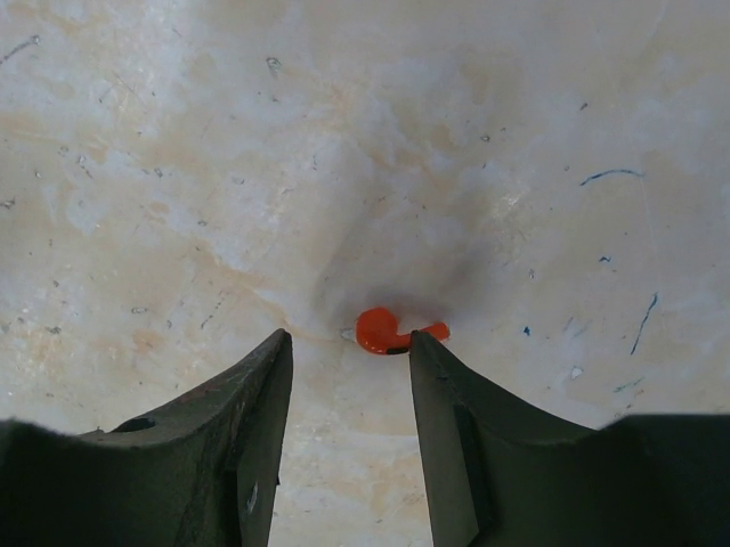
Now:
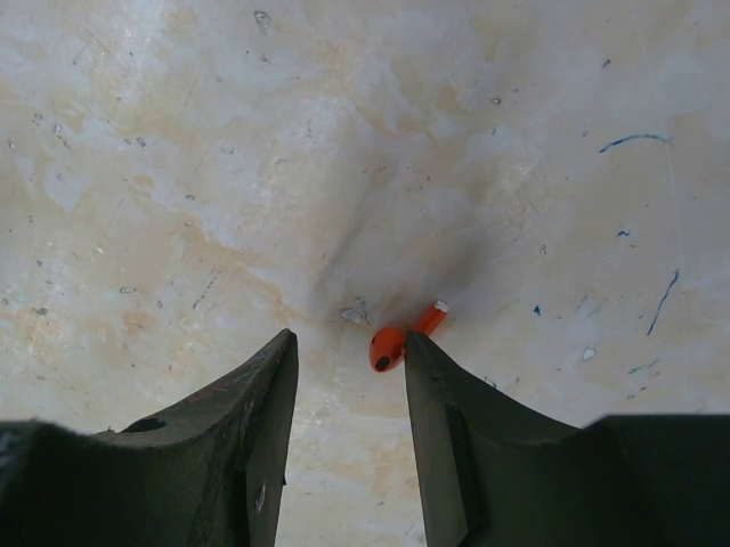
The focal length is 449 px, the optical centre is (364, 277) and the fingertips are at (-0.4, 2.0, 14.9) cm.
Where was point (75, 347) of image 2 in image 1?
[86, 365]
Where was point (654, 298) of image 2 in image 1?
[635, 319]
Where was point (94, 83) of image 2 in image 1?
[117, 119]
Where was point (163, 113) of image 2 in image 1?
[180, 146]
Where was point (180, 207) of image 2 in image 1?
[192, 233]
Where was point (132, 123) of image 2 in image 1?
[151, 155]
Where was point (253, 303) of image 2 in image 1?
[258, 323]
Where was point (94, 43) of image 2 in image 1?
[119, 84]
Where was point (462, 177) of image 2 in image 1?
[455, 206]
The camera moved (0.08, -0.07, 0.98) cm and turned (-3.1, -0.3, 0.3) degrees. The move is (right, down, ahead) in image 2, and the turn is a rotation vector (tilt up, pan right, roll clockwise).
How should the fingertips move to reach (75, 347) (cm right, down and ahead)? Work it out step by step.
Match in image 1: (86, 365)
Lens distortion: small
With the camera's turn undone = (86, 365) rotated by (3.1, 0.3, -0.3) degrees = (92, 341)
Shift in x = 92 - 75 = 17 px
Pixels from centre = 92 - 364 = -272 px
Depth = (focal length * move right - pixels from centre * move ahead) / shift = (449 * 0.08 - (-272) * 0.98) / 17 = (35.92 - (-266.56)) / 17 = 302.48 / 17 = 17.8 cm
Right of the camera = (x - centre x) * depth / focal length = (75 - 364) * 17.8 / 449 = -11.5 cm
Down from the camera = (y - centre y) * depth / focal length = (347 - 277) * 17.8 / 449 = 2.8 cm
From the fingertips = (right, down, depth) - fingertips = (-11.5, 2.8, 17.8) - (-0.4, 2.0, 14.9) = (-11.1, 0.8, 2.9) cm
Between the fingers? no
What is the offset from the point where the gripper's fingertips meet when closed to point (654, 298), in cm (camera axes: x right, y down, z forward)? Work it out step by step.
Match in image 1: (635, 319)
Lens distortion: small
With the camera's turn undone = (635, 319) rotated by (3.1, 0.3, -0.3) degrees = (637, 293)
Shift in x = 637 - 654 = -17 px
Pixels from centre = 637 - 364 = 273 px
Depth = (focal length * move right - pixels from centre * move ahead) / shift = (449 * 0.08 - 273 * 0.98) / (-17) = (35.92 - 267.54) / (-17) = -231.62 / (-17) = 13.6 cm
Right of the camera = (x - centre x) * depth / focal length = (654 - 364) * 13.6 / 449 = 8.8 cm
Down from the camera = (y - centre y) * depth / focal length = (298 - 277) * 13.6 / 449 = 0.6 cm
From the fingertips = (right, down, depth) - fingertips = (8.8, 0.6, 13.6) - (-0.4, 2.0, 14.9) = (9.2, -1.4, -1.3) cm
Between the fingers? no
